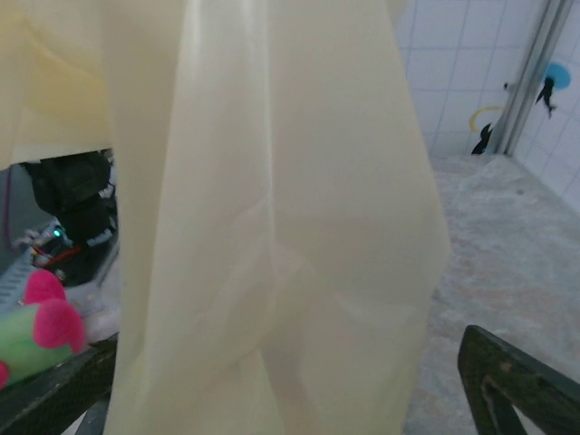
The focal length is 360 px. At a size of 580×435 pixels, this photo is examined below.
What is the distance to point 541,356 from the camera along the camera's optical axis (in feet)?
1.222

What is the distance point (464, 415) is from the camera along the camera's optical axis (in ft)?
1.068

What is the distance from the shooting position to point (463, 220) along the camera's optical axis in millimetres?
565

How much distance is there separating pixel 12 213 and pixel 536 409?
0.747 metres

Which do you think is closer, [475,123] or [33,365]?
[33,365]

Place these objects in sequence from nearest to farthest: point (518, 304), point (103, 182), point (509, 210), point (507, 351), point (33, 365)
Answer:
point (507, 351) → point (33, 365) → point (518, 304) → point (103, 182) → point (509, 210)

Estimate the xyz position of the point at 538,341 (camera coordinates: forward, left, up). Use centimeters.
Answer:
(38.8, -27.1, -13.6)

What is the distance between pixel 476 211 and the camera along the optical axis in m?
0.586

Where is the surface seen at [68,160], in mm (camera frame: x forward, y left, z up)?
(444, 284, 72)

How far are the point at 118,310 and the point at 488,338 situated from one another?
43.0 centimetres

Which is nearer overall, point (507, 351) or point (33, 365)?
point (507, 351)

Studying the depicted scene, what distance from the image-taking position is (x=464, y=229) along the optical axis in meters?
0.545

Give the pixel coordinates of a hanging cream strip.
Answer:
(272, 227)

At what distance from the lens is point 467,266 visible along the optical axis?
48.1cm

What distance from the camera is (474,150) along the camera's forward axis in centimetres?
81.2

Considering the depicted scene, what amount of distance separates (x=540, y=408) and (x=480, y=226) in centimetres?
55.0

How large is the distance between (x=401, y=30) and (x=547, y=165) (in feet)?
1.251

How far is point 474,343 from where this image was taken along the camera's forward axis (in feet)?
0.285
